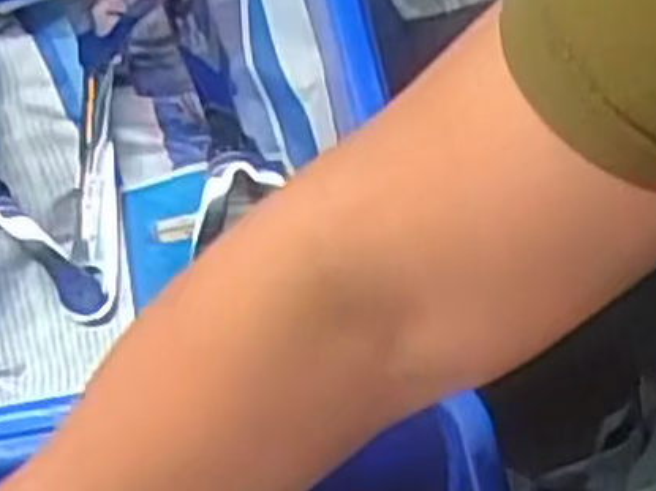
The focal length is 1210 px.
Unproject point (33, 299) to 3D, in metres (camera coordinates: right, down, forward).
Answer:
(-0.155, 0.029, 0.643)

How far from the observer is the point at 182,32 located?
71.2 cm

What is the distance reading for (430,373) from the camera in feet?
1.138

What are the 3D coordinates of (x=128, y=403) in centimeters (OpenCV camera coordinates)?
(-6.0, 4.8, 36.3)

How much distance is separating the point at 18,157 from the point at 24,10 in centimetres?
10.9

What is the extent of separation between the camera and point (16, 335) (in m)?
0.637

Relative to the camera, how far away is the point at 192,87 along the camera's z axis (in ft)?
2.298

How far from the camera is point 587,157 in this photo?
28.4 cm

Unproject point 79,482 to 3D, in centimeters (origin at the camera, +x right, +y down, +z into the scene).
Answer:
(-7.7, 7.4, 37.5)

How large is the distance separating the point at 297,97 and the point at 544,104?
39.6cm

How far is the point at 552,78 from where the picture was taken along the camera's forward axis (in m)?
0.285

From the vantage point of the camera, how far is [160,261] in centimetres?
64.4

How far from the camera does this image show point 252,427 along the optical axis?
359 millimetres

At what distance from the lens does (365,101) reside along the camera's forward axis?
64.0 centimetres
